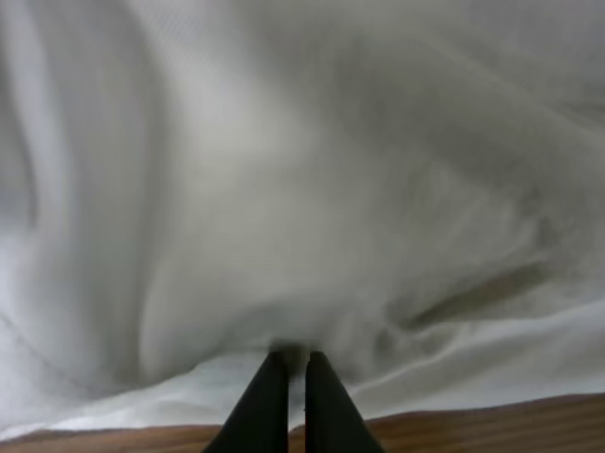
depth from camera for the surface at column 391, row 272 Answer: 9.4 centimetres
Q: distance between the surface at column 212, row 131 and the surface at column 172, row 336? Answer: 4.9 centimetres
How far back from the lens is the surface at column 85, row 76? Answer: 6.5 centimetres
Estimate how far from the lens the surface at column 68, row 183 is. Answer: 7.3 centimetres
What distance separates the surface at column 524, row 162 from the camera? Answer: 9.0 centimetres
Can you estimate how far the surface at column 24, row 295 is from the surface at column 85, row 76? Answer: 4.7 centimetres
